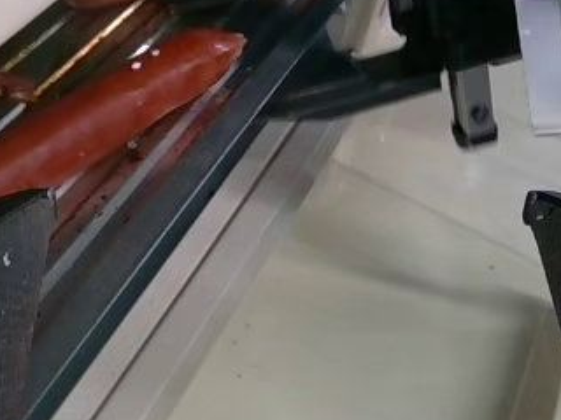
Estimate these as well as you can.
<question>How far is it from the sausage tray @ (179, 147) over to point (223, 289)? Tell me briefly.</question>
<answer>That's roughly 90 millimetres.</answer>
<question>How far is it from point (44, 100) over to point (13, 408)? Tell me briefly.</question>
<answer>That's roughly 106 millimetres.</answer>
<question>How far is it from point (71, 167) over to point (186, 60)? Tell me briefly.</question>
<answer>That's roughly 41 millimetres.</answer>
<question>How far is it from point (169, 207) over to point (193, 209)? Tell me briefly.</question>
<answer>That's roughly 10 millimetres.</answer>
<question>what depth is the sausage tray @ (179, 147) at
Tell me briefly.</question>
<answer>Depth: 180 millimetres.</answer>
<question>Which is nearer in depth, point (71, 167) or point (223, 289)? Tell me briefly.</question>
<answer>Point (71, 167) is the nearer one.</answer>
